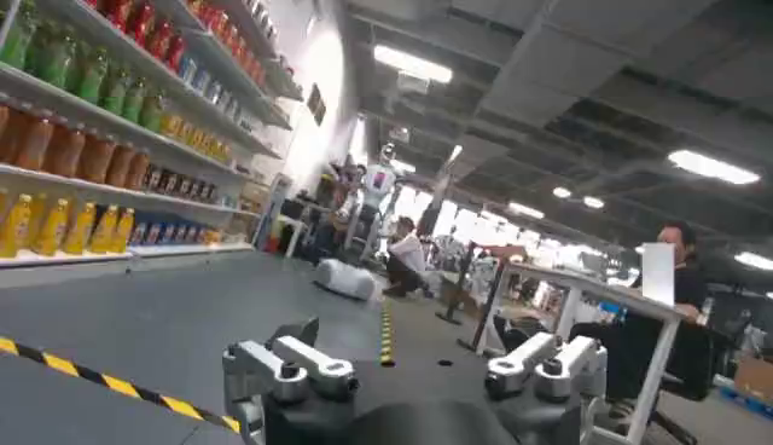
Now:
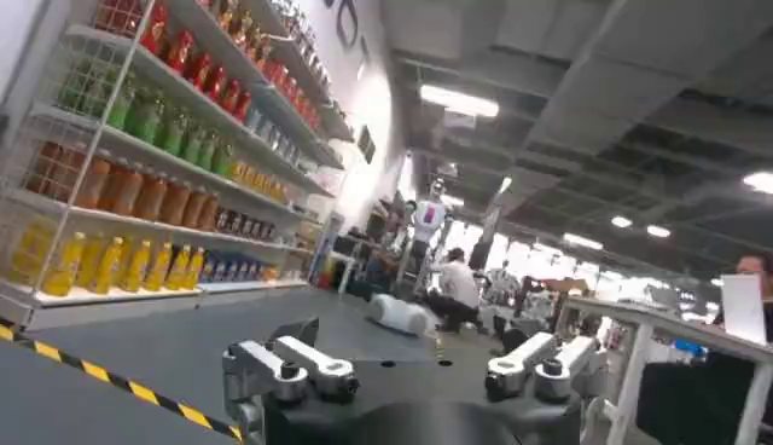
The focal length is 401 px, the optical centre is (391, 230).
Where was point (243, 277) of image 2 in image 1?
[180, 240]
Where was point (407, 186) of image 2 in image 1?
[359, 150]
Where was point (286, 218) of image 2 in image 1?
[229, 179]
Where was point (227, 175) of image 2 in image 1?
[159, 130]
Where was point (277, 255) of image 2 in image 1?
[219, 218]
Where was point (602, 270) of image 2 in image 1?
[542, 237]
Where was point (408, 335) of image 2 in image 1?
[355, 300]
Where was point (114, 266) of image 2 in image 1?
[22, 227]
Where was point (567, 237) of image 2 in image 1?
[512, 206]
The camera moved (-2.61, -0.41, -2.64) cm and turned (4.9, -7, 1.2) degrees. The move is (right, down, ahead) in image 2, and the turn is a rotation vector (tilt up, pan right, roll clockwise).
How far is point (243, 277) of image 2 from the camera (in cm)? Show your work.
Match in image 1: (180, 240)
Lens distortion: small
Without the rotation = (180, 240) rotated by (-4.9, 7, -1.2) degrees = (239, 277)
Disparity in x = 239 - 243 = -4 px, too small to triangulate
Estimated depth ≈ 311.9 cm
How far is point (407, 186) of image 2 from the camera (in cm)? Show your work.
Match in image 1: (359, 150)
Lens distortion: small
Without the rotation = (359, 150) rotated by (-4.9, 7, -1.2) degrees = (407, 185)
Disparity in y = 185 - 186 = -1 px, too small to triangulate
Estimated depth ≈ 801.7 cm
